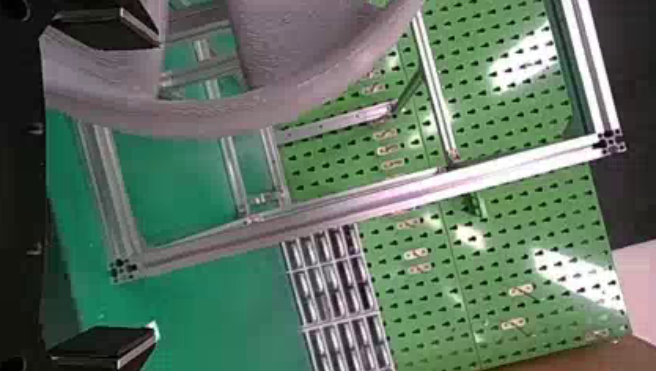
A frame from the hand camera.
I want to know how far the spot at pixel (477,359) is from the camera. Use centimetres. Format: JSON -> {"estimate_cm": 109.9}
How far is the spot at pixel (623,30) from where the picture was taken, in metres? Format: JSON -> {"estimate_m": 1.148}
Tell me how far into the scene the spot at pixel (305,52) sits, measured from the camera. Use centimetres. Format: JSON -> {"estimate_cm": 19.3}
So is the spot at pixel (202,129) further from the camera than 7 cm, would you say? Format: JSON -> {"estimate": true}
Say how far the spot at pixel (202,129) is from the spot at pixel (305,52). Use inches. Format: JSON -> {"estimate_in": 2.9}
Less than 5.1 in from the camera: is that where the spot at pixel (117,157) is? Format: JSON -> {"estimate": false}
